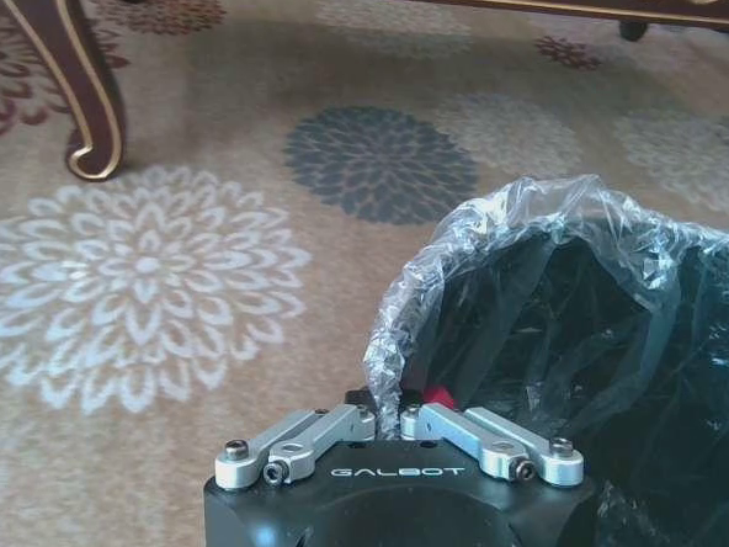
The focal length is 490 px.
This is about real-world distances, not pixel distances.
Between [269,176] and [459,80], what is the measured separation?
0.64 m

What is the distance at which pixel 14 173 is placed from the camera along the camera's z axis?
29.74 inches

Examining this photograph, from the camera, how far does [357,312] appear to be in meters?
0.69

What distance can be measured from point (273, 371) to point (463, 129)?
2.374ft

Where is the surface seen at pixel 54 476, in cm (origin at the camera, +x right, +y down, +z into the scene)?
(-31.8, 20.8, 48.1)

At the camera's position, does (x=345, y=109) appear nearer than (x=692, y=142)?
Yes

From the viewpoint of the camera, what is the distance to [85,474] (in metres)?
0.49

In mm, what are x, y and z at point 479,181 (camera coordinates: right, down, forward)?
(224, -179, 956)

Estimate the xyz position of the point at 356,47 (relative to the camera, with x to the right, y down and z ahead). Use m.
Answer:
(-0.021, -0.582, 1.262)

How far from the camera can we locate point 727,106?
1.42 m

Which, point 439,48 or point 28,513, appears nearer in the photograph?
point 28,513

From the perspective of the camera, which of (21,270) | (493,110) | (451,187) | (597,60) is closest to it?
(21,270)

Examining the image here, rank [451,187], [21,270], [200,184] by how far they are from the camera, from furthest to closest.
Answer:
[451,187] → [200,184] → [21,270]

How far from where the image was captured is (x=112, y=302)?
0.63 m

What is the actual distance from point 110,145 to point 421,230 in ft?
1.68

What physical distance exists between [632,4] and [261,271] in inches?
27.91

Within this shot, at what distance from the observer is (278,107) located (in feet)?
3.32

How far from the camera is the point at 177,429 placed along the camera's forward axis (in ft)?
1.75

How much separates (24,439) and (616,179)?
112.4cm

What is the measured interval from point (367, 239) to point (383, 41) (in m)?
0.77

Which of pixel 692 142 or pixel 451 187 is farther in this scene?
pixel 692 142

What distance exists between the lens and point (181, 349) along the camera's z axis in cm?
60.4

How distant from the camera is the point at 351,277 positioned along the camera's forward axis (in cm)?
73.4
